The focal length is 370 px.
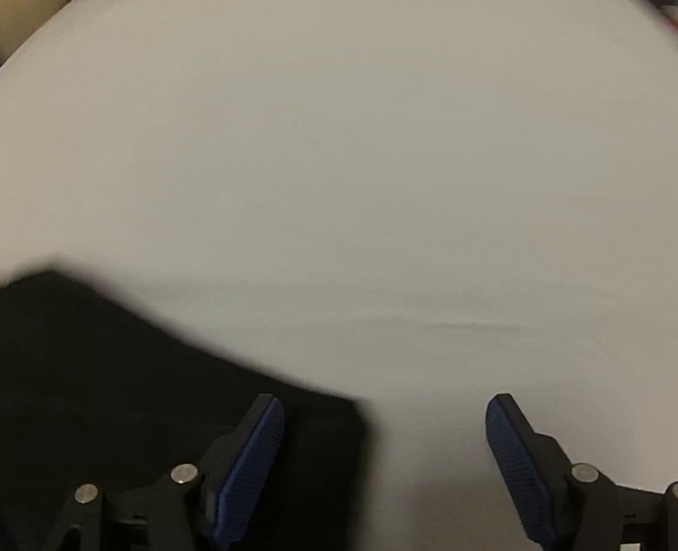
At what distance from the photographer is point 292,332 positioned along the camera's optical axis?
146 mm

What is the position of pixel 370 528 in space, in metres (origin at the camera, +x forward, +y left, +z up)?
(0.109, -0.009, -0.088)

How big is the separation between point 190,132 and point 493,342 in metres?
0.211

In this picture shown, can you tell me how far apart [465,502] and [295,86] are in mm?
242

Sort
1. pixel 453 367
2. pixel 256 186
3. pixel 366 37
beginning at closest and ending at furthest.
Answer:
pixel 453 367
pixel 256 186
pixel 366 37

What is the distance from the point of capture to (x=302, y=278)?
0.513 feet

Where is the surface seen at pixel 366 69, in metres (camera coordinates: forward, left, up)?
(0.219, -0.014, 0.136)

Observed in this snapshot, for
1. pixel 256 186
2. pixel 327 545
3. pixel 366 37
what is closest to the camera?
pixel 327 545

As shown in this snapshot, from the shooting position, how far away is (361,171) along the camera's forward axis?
0.178 m

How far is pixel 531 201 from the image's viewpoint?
159mm

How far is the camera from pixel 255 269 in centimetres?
16.1

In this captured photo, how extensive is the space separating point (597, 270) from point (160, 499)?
180mm

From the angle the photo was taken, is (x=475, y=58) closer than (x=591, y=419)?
No

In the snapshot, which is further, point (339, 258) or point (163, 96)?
point (163, 96)

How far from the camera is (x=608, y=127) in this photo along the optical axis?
17.9cm

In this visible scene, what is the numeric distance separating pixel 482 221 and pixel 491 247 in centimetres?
1.4

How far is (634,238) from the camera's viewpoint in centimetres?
14.3

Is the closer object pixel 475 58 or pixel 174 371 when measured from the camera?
pixel 174 371

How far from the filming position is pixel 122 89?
26.8cm

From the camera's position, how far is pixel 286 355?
14.2 centimetres

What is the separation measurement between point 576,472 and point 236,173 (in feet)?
0.635

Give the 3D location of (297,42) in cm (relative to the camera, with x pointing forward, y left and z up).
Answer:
(24.9, 3.7, 18.1)

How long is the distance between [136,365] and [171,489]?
79mm
